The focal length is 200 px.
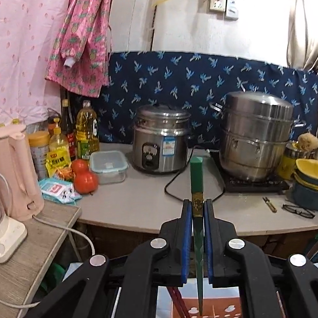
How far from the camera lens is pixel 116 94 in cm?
99.8

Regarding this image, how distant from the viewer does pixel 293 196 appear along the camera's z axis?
63.5 cm

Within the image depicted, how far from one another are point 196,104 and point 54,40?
79.4cm

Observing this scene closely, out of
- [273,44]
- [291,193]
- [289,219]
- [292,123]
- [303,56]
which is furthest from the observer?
[273,44]

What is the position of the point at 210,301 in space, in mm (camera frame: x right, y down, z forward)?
(64, 209, 228)

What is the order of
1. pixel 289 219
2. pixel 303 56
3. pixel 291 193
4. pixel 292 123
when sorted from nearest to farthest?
1. pixel 289 219
2. pixel 292 123
3. pixel 291 193
4. pixel 303 56

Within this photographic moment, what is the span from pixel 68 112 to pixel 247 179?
0.825 m

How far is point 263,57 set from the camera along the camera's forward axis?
3.007 feet

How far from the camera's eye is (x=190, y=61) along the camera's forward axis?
876mm

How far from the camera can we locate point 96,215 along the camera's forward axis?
0.567 m

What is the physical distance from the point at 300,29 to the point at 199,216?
122.6 cm

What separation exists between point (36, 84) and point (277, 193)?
3.781 feet

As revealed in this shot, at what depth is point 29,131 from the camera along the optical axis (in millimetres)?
772

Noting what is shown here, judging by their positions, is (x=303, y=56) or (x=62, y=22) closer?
(x=62, y=22)

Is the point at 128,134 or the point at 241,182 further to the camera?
the point at 128,134

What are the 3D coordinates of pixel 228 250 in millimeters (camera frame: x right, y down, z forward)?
(26, 37, 70)

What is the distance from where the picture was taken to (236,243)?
2.81 inches

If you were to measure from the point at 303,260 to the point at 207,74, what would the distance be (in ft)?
3.177

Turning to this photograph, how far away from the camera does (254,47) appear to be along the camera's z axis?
0.900 meters

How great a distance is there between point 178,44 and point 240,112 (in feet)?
1.950

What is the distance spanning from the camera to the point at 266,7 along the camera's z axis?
30.82 inches

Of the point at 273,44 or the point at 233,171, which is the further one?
the point at 273,44

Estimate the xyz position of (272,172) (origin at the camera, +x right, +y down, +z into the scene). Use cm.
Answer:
(44.7, 5.7, 69.2)
